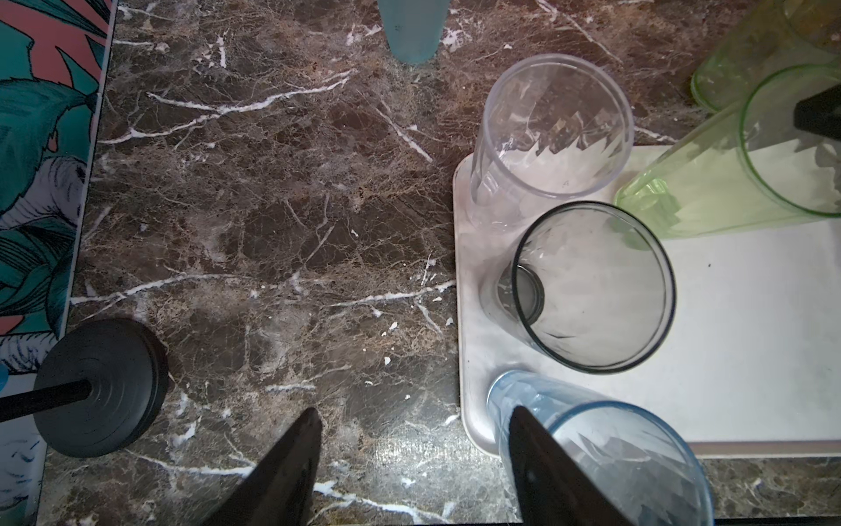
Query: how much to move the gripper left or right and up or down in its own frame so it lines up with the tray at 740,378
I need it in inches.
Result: 11.9 in right, 5.1 in down
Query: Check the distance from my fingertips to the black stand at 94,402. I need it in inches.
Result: 13.1 in
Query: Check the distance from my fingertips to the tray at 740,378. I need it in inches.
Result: 13.9 in
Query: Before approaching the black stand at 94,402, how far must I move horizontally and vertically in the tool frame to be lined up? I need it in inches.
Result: 11.0 in left, 5.4 in down
